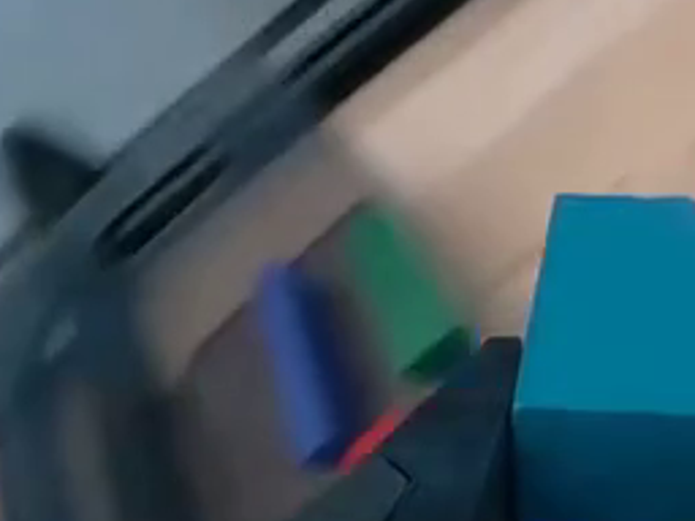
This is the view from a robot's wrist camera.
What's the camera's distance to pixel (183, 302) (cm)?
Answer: About 39.0 cm
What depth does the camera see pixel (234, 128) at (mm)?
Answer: About 307 mm
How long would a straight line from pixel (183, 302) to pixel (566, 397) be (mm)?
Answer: About 323 mm
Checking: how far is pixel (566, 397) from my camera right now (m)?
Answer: About 0.079 m
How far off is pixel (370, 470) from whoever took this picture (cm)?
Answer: About 7.3 cm
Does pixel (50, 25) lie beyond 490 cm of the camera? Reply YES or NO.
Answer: NO
